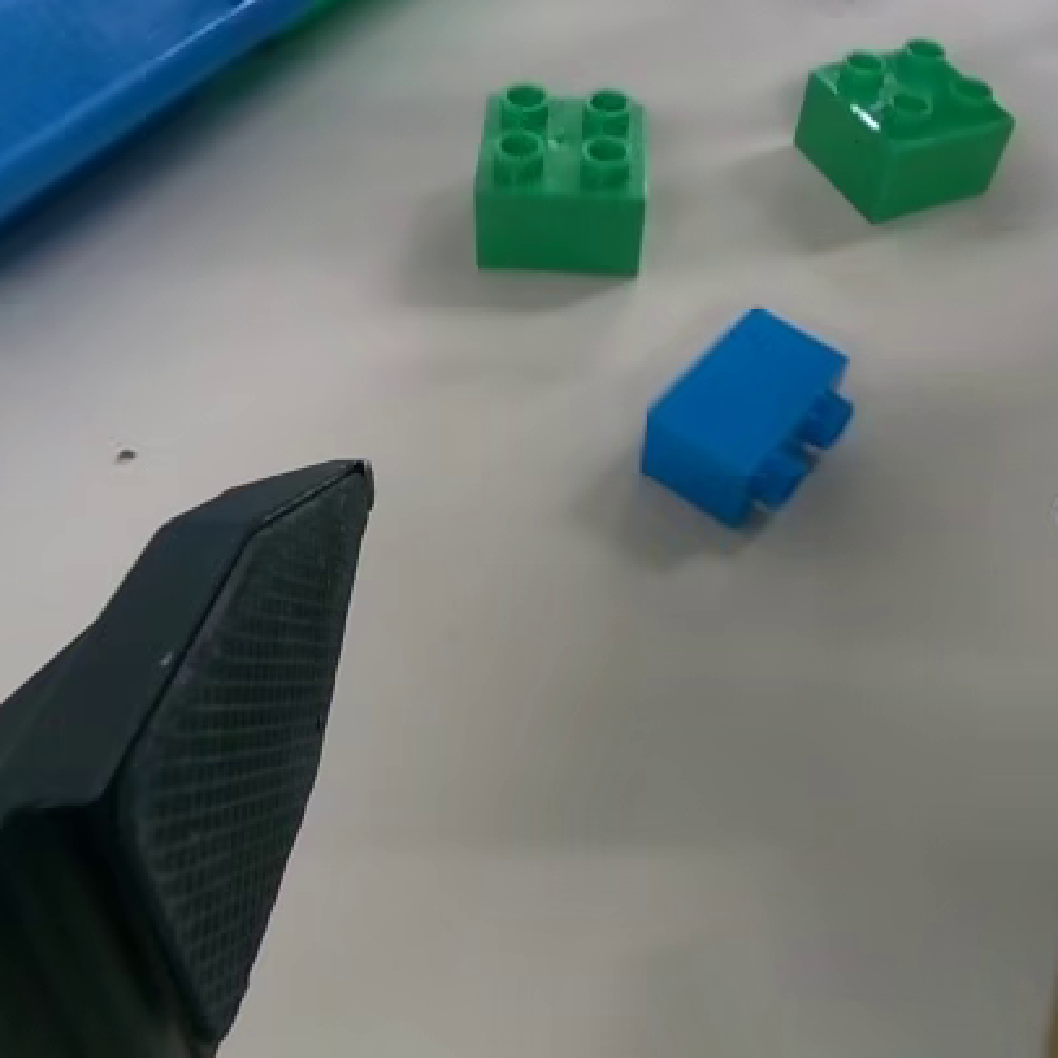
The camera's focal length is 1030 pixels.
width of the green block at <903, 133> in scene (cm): 4.2
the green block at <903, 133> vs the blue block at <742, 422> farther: green block
